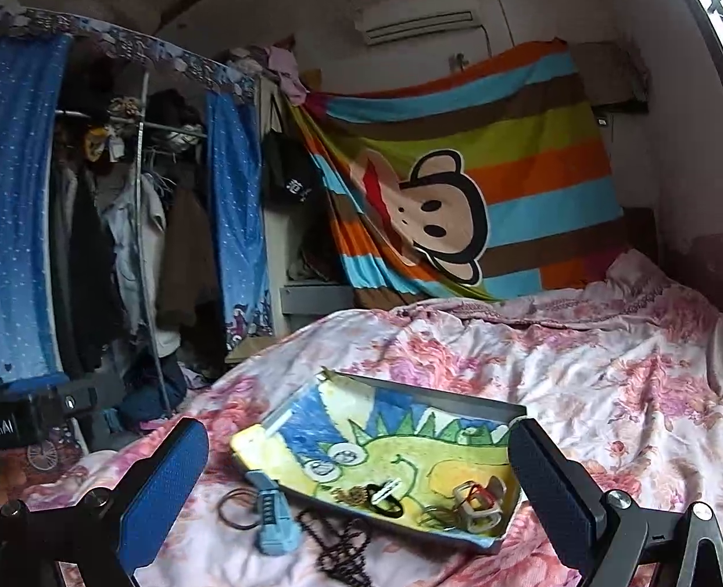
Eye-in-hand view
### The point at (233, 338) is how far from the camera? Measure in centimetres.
It's about 128 cm away.

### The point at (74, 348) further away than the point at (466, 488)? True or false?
true

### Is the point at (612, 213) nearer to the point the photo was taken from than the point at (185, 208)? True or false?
false

